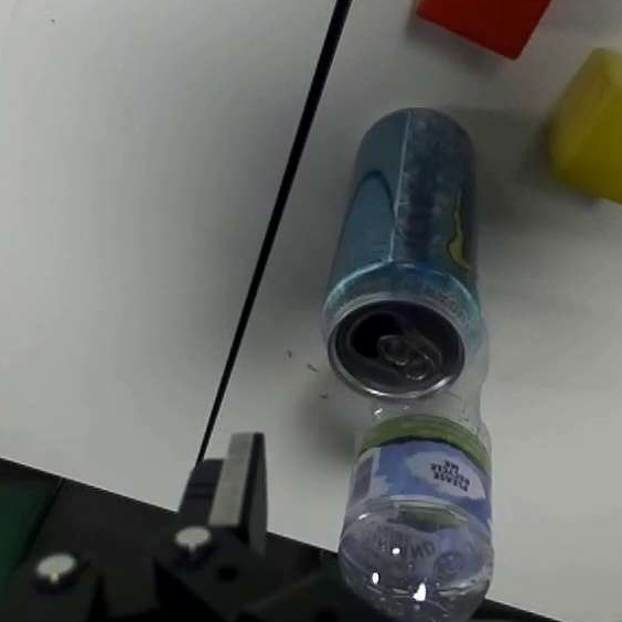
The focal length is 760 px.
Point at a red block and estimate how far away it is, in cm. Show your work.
Location: (486, 1)
Edges: (416, 12), (544, 12)
Size in the image = 544 - 416 = 128 px
Actual size ≈ 5.3 cm
Depth = focal length * actual size / size in the image = 760 * 5.3 / 128 = 31.5 cm
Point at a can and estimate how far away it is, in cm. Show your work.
Location: (403, 321)
Edges: (334, 258), (474, 249)
Size in the image = sqrt((474 - 334)^2 + (258 - 249)^2) = 140 px
Actual size ≈ 5.8 cm
Depth = focal length * actual size / size in the image = 760 * 5.8 / 140 = 31.5 cm
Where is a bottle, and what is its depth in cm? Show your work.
Location: (413, 547)
Edges: (347, 512), (490, 507)
Size in the image = sqrt((490 - 347)^2 + (512 - 507)^2) = 143 px
Actual size ≈ 6.7 cm
Depth = focal length * actual size / size in the image = 760 * 6.7 / 143 = 35.6 cm
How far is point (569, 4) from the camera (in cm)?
35.8
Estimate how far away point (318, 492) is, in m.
0.622
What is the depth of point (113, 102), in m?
0.423
